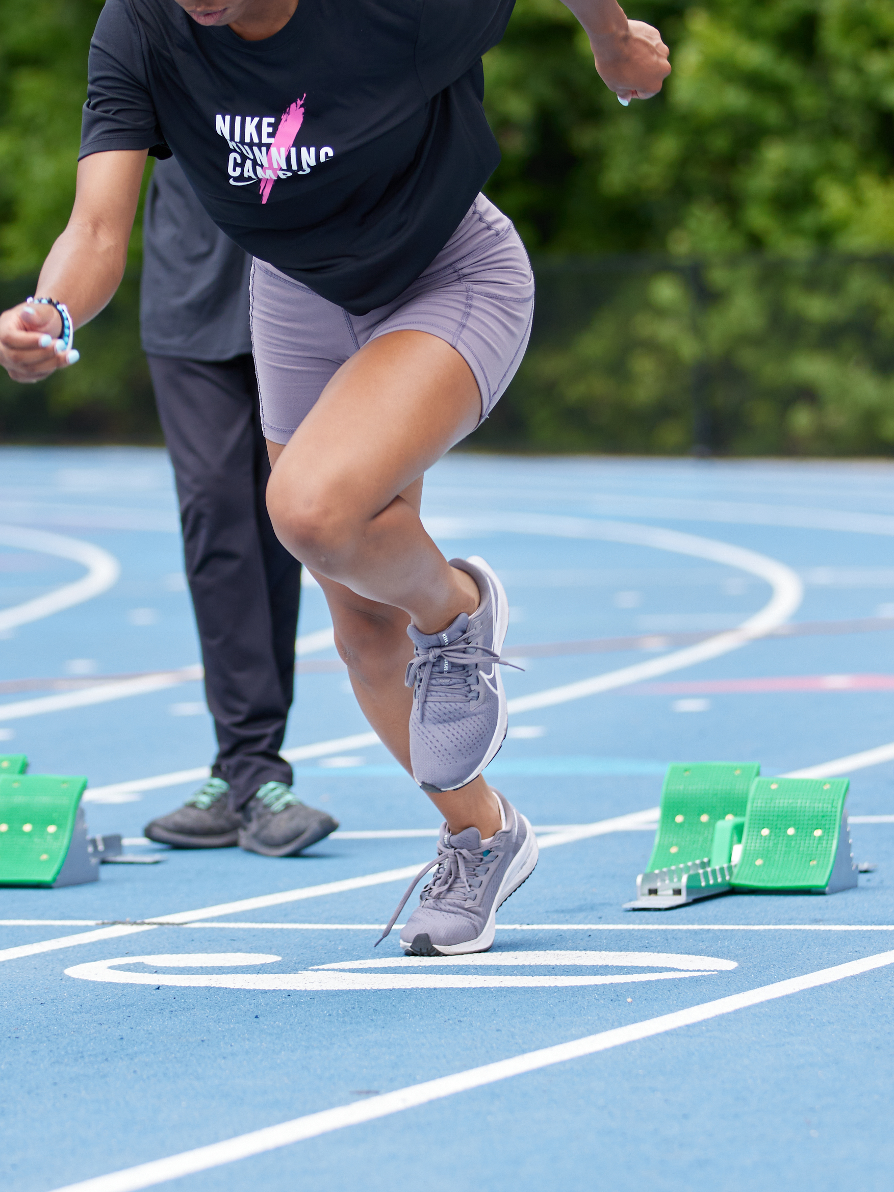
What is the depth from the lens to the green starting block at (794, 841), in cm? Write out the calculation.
Edges: (731, 877), (857, 877)
True size across the line of sight ≈ 25.5 cm
Size in the image = 857 − 731 = 126 px
Focal length ≈ 4270 px
Distance from the camera = focal length × true size / size in the image = 4270 × 25.5 / 126 = 864.2 cm
